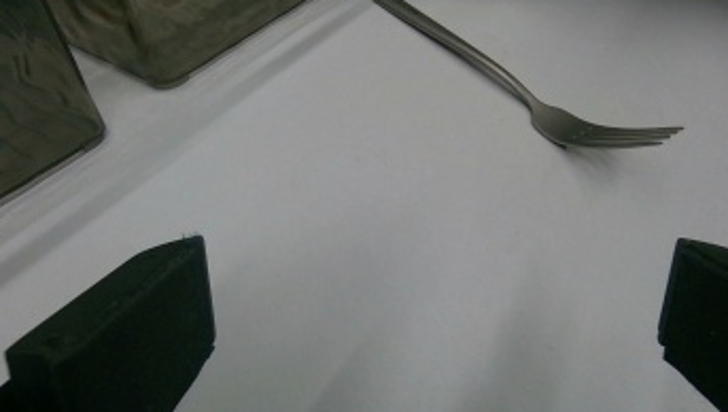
1. Tell which is farther away: the spot at pixel [572, 342] or the spot at pixel [459, 228].
A) the spot at pixel [459, 228]
B) the spot at pixel [572, 342]
A
2. Measure the straight-line distance from the spot at pixel [625, 292] to the spot at pixel [480, 264].
A) 11.0 cm
B) 5.2 cm
C) 2.5 cm
B
3. Tell me whether the spot at pixel [707, 9] is closer to the camera than the spot at pixel [718, 198].
A) No
B) Yes
A
